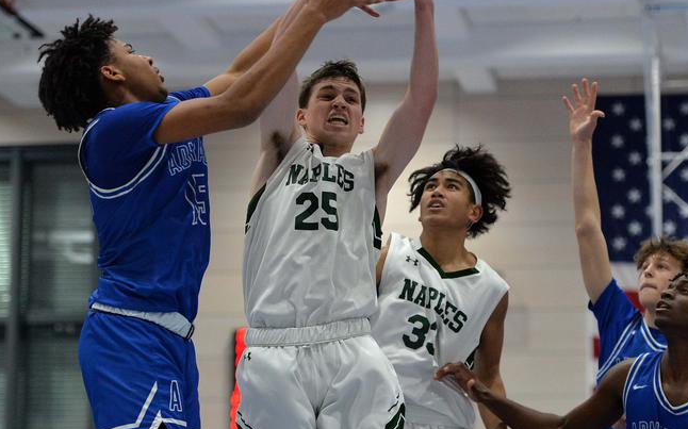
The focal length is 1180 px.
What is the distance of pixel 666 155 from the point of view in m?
10.8

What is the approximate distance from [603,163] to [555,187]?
603 millimetres

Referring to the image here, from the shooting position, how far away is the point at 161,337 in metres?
3.47

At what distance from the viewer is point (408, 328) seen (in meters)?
4.95

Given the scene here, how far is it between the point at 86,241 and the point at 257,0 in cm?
361

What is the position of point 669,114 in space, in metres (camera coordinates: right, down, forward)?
(3.54, -1.09, 12.67)

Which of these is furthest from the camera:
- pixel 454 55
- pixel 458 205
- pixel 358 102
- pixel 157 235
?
pixel 454 55

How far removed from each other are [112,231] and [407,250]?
1.86 m

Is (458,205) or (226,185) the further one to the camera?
(226,185)

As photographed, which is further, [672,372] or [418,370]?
[418,370]

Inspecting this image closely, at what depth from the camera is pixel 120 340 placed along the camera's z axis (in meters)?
3.42

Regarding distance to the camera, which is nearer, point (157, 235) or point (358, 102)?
point (157, 235)

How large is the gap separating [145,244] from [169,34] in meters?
9.70

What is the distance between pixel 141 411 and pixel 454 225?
7.44 ft

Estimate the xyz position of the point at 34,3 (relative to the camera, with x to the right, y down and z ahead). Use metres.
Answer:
(-2.90, -1.98, 11.21)

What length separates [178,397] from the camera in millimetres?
3430

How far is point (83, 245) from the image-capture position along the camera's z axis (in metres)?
12.8

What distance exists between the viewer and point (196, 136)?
11.5 feet

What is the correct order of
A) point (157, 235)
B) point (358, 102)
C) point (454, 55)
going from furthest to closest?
point (454, 55) > point (358, 102) > point (157, 235)

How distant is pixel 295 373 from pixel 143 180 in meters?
0.77

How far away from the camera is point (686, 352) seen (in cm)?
394

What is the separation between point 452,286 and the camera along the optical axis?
5080 mm

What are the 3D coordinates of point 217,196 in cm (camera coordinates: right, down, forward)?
(-146, -21, 1368)
